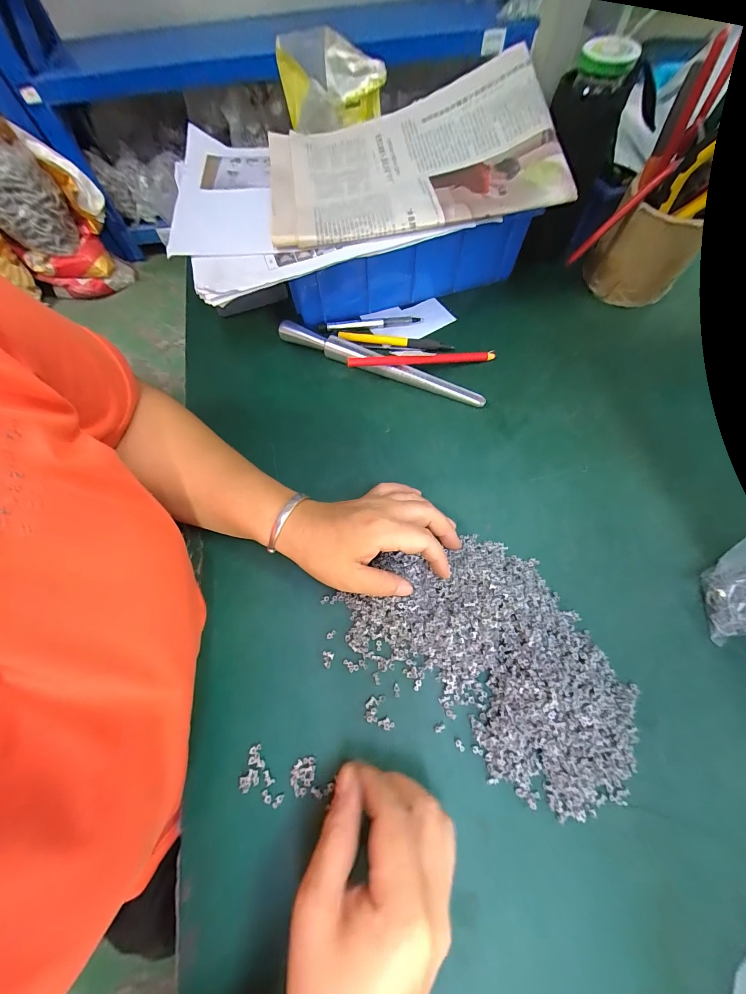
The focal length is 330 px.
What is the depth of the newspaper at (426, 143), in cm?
35.1
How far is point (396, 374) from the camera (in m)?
0.360
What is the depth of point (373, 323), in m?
0.399
